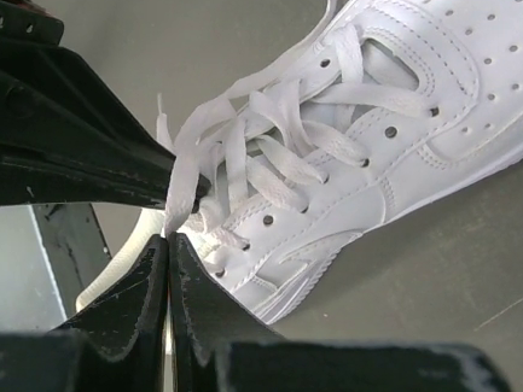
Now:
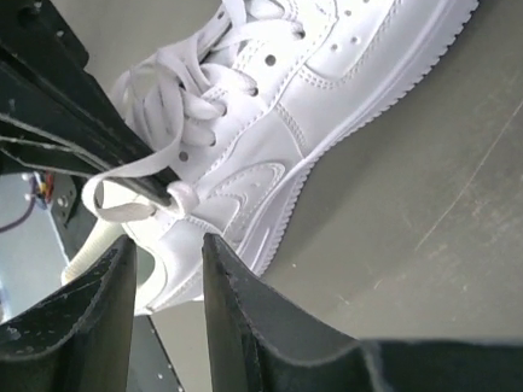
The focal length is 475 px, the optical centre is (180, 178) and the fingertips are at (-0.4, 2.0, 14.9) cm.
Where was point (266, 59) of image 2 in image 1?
[386, 130]
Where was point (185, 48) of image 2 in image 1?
[282, 95]
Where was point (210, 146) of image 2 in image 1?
[301, 213]
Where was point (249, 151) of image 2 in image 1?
[339, 221]
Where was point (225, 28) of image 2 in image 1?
[332, 81]
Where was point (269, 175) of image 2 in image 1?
[344, 241]
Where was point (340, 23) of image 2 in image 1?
[480, 106]
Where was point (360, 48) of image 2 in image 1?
[490, 135]
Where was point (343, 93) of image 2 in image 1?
[452, 174]
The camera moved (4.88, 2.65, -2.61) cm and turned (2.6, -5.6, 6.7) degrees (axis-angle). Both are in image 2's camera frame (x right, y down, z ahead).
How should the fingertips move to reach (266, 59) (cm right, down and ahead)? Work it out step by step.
Same point in image 1: (386, 130)
Lens distortion: small
With the camera's turn undone = (386, 130) rotated by (-2.6, 5.6, -6.7) degrees = (436, 122)
Shift in x = 436 - 266 = 170 px
Pixels from centre = 436 - 180 = 256 px
Depth = (focal length * move right - pixels from centre * move ahead) / shift = (475 * 4.88 - 256 * (-2.61)) / 170 = (2318 - (-668.16)) / 170 = 2986.16 / 170 = 17.6 cm
Right of the camera = (x - centre x) * depth / focal length = (266 - 180) * 17.6 / 475 = 3.2 cm
Down from the camera = (y - centre y) * depth / focal length = (59 - 178) * 17.6 / 475 = -4.4 cm
From the fingertips = (right, down, depth) - fingertips = (3.2, -4.4, 17.6) - (-0.4, 2.0, 14.9) = (3.6, -6.4, 2.7) cm
Between the fingers? no
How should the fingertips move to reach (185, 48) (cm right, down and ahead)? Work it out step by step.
Same point in image 1: (282, 95)
Lens distortion: small
With the camera's turn undone = (282, 95) rotated by (-2.6, 5.6, -6.7) degrees = (321, 101)
Shift in x = 321 - 185 = 136 px
Pixels from centre = 321 - 180 = 141 px
Depth = (focal length * move right - pixels from centre * move ahead) / shift = (475 * 4.88 - 141 * (-2.61)) / 136 = (2318 - (-368.01)) / 136 = 2686.01 / 136 = 19.8 cm
Right of the camera = (x - centre x) * depth / focal length = (185 - 180) * 19.8 / 475 = 0.2 cm
Down from the camera = (y - centre y) * depth / focal length = (48 - 178) * 19.8 / 475 = -5.4 cm
From the fingertips = (right, down, depth) - fingertips = (0.2, -5.4, 19.8) - (-0.4, 2.0, 14.9) = (0.6, -7.4, 4.9) cm
Between the fingers? no
